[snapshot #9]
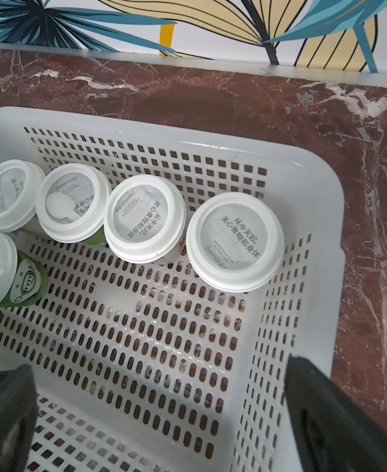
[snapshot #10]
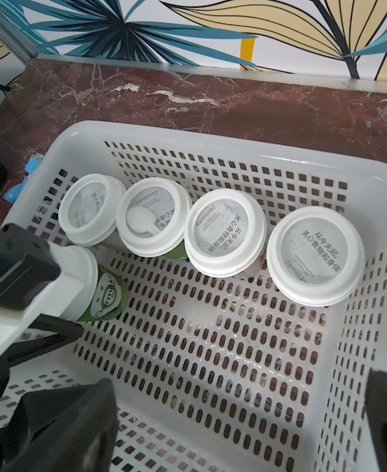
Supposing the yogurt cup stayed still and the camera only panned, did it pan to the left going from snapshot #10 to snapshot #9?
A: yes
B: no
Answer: B: no
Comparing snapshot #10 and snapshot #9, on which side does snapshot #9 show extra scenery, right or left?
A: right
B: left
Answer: A: right
